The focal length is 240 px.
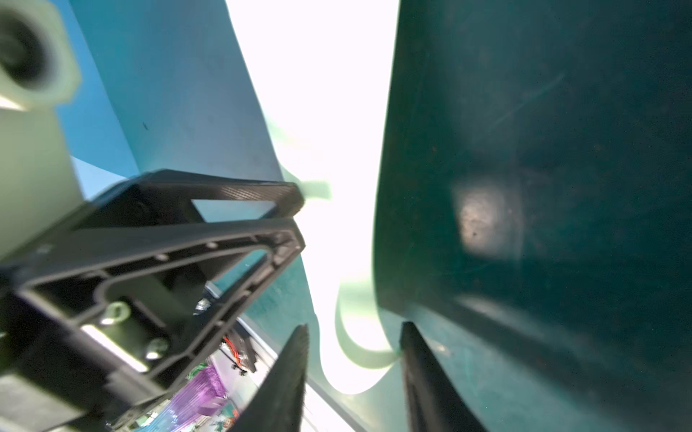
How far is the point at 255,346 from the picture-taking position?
0.328m

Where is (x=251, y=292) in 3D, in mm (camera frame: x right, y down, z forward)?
(-41, 37, 103)

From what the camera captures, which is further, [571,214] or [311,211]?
[311,211]

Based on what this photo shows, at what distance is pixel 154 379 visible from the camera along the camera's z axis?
0.093m

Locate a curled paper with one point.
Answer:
(326, 94)

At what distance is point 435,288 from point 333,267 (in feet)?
0.186

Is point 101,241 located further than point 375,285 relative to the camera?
No

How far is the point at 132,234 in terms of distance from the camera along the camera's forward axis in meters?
0.086

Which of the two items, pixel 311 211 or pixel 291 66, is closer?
pixel 291 66

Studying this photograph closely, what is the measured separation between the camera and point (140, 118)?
343 millimetres

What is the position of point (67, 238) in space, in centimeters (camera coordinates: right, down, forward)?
(-9.6, 1.2, 8.3)

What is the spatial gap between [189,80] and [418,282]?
215mm

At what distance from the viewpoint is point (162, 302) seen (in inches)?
3.72

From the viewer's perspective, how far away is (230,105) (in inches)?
6.27

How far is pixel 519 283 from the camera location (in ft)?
0.250

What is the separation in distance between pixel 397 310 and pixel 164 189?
5.04 inches

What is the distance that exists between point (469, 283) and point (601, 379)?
4.0 cm

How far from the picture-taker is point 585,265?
6.4cm
